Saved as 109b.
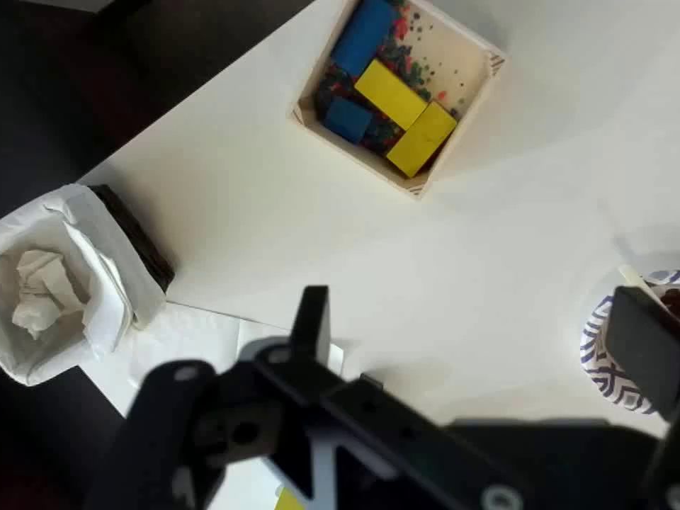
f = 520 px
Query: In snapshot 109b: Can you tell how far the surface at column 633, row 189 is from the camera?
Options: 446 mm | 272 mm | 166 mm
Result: 446 mm
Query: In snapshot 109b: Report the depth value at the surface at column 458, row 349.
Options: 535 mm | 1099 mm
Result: 535 mm
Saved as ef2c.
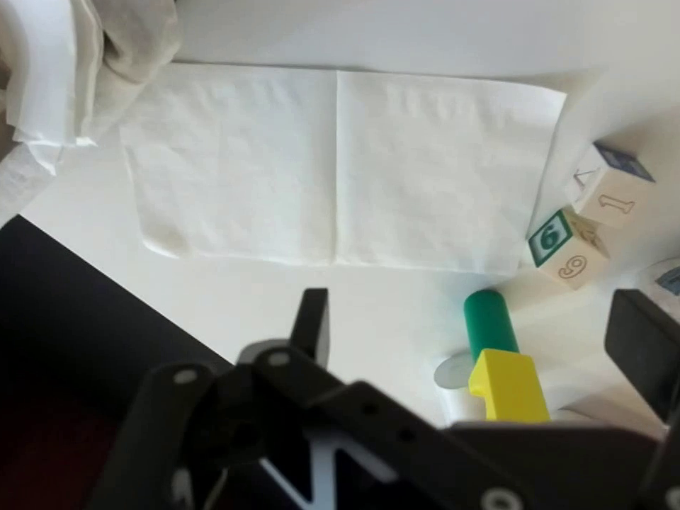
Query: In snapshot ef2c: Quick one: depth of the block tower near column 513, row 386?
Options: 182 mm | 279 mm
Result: 279 mm
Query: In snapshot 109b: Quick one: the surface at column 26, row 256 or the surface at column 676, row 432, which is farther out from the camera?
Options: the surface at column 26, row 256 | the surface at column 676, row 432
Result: the surface at column 26, row 256
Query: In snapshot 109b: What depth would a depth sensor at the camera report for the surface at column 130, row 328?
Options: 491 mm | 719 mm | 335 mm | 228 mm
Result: 491 mm
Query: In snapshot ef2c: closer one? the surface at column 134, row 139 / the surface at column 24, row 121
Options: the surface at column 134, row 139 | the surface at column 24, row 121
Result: the surface at column 24, row 121
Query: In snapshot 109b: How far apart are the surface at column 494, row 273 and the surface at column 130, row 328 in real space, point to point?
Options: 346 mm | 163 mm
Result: 346 mm
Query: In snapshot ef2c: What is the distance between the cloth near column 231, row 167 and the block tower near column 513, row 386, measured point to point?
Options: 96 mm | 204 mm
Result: 204 mm
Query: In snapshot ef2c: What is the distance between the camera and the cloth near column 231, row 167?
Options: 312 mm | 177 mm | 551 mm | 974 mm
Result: 312 mm
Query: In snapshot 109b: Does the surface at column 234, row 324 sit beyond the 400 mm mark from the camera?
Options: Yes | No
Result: Yes
